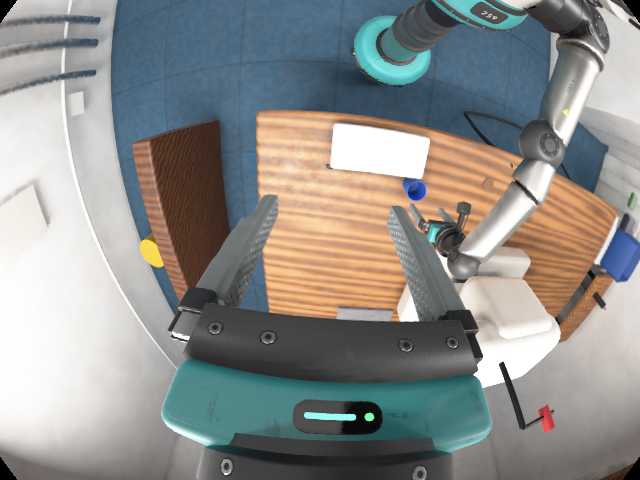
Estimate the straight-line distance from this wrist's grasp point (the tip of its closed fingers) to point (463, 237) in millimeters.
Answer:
386

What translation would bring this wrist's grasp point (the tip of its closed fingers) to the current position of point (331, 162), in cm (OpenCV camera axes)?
(2.5, -21.3, 51.3)

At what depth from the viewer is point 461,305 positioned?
0.265ft

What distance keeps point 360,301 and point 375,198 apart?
520 millimetres

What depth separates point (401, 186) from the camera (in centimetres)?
75.2

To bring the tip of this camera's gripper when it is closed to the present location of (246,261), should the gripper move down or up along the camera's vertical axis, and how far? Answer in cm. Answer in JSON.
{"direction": "down", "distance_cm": 3.2}

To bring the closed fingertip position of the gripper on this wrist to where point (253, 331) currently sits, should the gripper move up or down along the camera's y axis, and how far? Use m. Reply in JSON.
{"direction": "down", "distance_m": 0.046}

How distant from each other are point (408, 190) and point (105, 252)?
2.266m

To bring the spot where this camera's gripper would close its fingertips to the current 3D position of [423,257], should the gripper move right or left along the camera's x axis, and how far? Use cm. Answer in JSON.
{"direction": "right", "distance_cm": 4.1}

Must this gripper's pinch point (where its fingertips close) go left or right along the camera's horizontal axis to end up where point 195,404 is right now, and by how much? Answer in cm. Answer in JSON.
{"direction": "left", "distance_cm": 3.7}

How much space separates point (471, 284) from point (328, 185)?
1.984 ft

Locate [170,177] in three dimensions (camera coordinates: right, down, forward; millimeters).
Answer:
(-694, -290, 900)

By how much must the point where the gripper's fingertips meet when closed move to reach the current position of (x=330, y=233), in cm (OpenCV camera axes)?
(2.9, -0.2, 70.4)

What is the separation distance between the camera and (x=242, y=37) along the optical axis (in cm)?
99.3

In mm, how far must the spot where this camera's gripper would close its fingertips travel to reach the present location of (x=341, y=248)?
745

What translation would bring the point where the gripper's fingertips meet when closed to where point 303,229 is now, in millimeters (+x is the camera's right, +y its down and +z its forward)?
(-72, -17, 701)

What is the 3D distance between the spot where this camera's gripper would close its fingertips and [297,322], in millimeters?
116

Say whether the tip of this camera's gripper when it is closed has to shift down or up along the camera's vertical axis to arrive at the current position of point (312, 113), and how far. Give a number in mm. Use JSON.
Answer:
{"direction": "up", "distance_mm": 366}

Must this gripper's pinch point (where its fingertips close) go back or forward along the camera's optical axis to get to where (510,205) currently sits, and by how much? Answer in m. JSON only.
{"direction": "forward", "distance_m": 0.125}

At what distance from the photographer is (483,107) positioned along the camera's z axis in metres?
1.120
